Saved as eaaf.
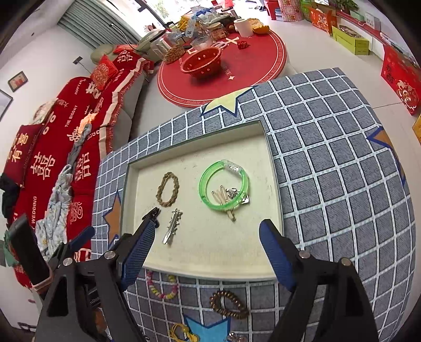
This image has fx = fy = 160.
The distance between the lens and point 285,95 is 23.9 cm.
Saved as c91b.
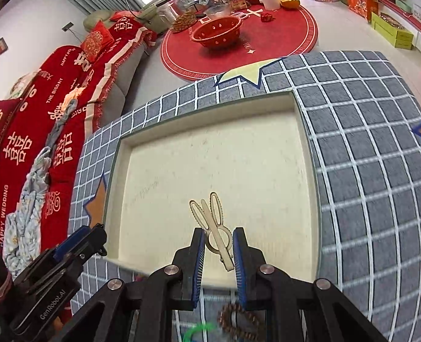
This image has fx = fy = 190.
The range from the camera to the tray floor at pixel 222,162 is 23.3 cm.
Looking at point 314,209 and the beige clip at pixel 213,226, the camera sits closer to the beige clip at pixel 213,226.
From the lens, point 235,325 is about 15.4 cm away.
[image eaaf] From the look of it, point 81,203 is 76.9 cm from the camera.
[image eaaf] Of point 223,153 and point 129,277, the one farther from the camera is point 223,153.
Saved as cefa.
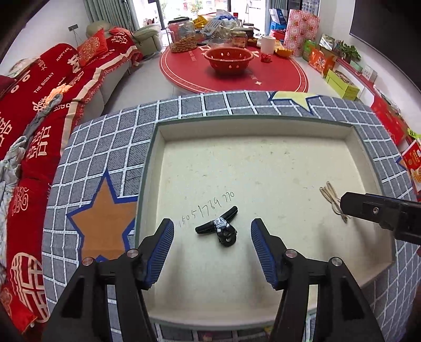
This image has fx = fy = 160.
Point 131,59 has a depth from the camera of 134.5 cm.
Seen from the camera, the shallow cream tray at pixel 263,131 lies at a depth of 19.4 cm.
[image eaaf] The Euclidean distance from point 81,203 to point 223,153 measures 95.7 cm.
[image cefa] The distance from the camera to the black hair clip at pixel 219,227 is 13.6 cm.
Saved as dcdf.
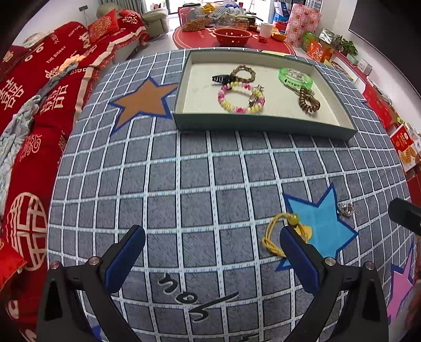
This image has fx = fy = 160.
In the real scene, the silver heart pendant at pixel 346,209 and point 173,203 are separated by 22.3 cm, point to point.
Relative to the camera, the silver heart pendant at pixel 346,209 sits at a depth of 16.1 cm.
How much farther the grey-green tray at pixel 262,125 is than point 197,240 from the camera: 3.7 cm.
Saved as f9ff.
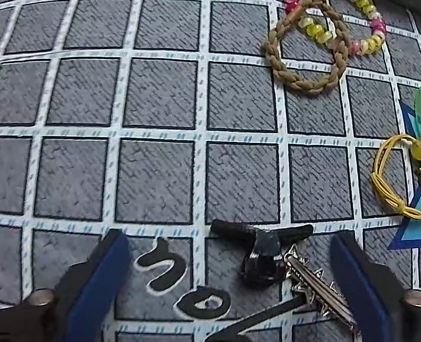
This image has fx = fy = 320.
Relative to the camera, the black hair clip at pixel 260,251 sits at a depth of 12.1 cm.
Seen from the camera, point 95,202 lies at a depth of 13.3 cm.
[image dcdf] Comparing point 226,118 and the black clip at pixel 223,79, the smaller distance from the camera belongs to point 226,118.
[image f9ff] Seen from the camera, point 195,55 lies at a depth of 15.4 cm.
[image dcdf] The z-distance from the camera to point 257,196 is 17.5 cm.
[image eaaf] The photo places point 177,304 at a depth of 21.4 cm.
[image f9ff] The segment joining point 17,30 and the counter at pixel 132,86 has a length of 8.4 cm.
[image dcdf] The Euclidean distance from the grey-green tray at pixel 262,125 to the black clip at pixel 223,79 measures 11.2 cm.
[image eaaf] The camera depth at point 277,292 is 15.9 cm.
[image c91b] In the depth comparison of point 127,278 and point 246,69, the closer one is point 127,278.
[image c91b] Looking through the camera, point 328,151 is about 18.4 cm away.
